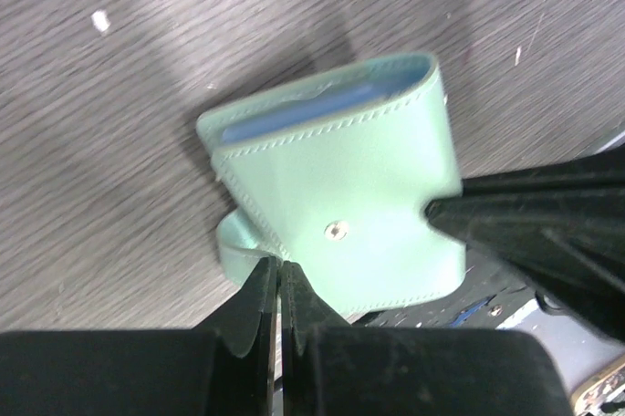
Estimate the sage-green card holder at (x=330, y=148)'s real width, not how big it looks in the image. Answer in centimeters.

7.8

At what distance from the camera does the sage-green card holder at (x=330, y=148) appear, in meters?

0.124

